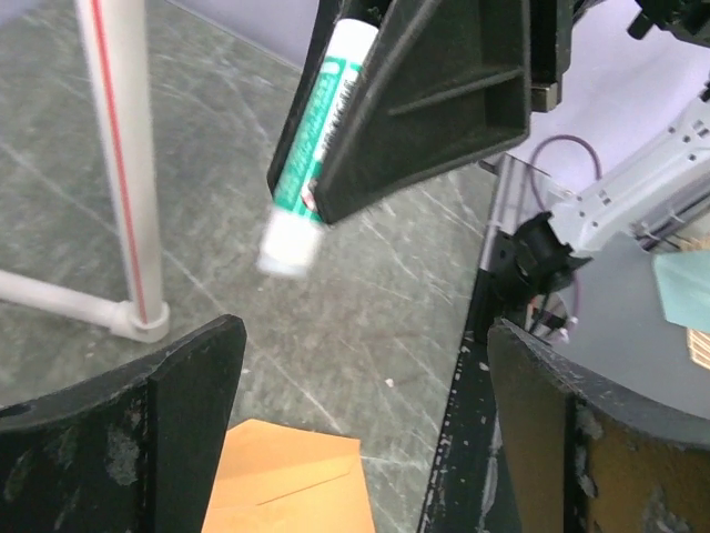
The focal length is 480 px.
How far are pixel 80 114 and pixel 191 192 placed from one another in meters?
0.169

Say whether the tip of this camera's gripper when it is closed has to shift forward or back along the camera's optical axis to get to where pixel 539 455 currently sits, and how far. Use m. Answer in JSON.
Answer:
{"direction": "back", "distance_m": 0.053}

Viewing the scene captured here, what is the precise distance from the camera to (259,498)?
1.466 ft

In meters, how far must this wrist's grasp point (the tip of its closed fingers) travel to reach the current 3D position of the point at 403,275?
0.487

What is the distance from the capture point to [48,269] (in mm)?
500

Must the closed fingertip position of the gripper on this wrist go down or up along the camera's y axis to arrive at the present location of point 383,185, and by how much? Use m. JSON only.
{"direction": "up", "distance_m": 0.043}

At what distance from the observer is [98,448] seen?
0.075 meters

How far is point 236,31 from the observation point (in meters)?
0.825

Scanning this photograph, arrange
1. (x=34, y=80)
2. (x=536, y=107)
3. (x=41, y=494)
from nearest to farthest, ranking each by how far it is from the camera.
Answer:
(x=41, y=494) < (x=536, y=107) < (x=34, y=80)

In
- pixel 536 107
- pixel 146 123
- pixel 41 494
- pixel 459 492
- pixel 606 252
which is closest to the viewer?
pixel 41 494

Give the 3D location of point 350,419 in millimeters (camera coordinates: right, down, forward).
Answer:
(-5, 163, 512)

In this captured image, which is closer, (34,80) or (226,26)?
(34,80)

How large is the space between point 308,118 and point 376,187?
0.029 meters

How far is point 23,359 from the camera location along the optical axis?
1.480ft

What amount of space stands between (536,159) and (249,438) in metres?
0.667

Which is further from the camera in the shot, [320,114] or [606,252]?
[606,252]

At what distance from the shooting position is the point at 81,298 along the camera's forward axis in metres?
0.468

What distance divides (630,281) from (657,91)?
298 mm

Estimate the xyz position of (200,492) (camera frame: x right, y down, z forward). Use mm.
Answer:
(-37, 54, 115)

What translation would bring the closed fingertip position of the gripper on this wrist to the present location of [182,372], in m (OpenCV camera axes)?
(-0.040, 0.004, -0.045)

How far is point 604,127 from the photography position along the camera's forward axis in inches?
29.04

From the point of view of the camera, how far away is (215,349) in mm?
124

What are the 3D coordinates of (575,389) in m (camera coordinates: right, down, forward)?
(0.041, 0.023, 0.086)

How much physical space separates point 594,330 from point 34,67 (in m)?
0.834

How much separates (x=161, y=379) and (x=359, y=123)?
81 mm

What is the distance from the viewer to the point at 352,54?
0.145 metres
